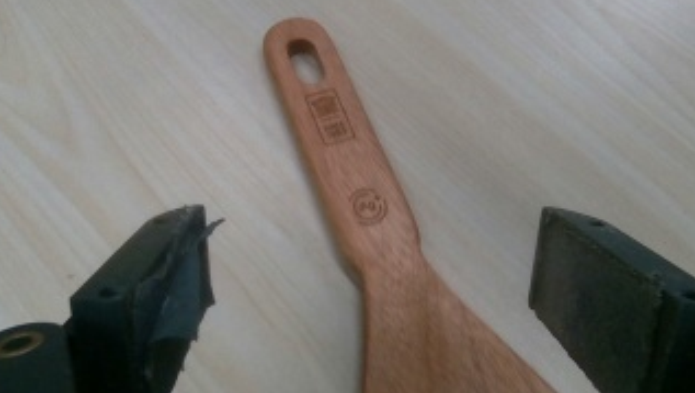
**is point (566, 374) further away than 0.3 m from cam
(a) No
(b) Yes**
a

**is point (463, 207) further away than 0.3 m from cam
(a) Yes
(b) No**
b

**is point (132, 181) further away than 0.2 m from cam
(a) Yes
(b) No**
b

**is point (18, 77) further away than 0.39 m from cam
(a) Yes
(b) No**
b

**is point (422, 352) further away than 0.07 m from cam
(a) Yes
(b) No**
a

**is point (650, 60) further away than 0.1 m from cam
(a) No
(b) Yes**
b

